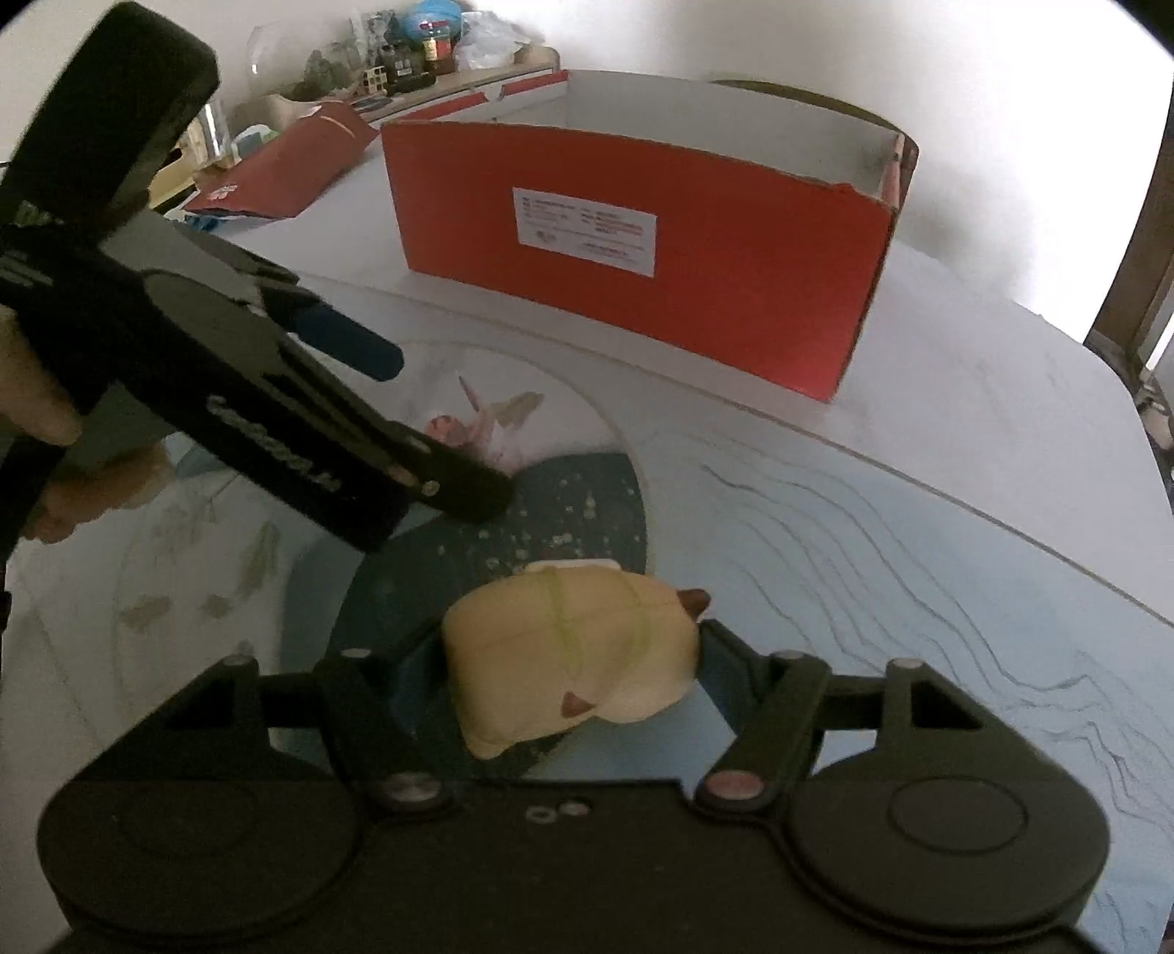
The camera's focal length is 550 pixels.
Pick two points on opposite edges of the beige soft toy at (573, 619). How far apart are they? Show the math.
Actual size ≈ 3.8 cm
Edge pixels: (559, 565), (598, 716)
Size in the image = √((598 - 559)² + (716 - 565)²) = 156 px
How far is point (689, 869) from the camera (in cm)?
4.3
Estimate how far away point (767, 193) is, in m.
0.184
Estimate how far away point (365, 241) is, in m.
0.383
